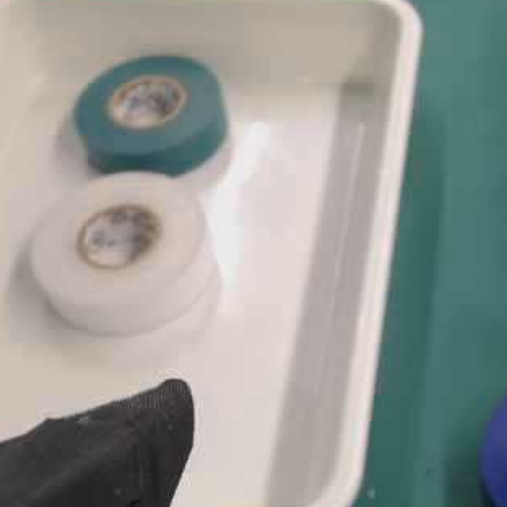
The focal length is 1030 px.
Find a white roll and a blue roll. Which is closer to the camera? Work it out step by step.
White roll: at (122, 259), depth ≈ 45.0 cm
Blue roll: at (151, 116), depth ≈ 50.3 cm
Depths: 45.0 < 50.3
Answer: white roll
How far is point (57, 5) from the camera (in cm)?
51.9
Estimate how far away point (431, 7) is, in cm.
55.6
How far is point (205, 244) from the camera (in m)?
0.445
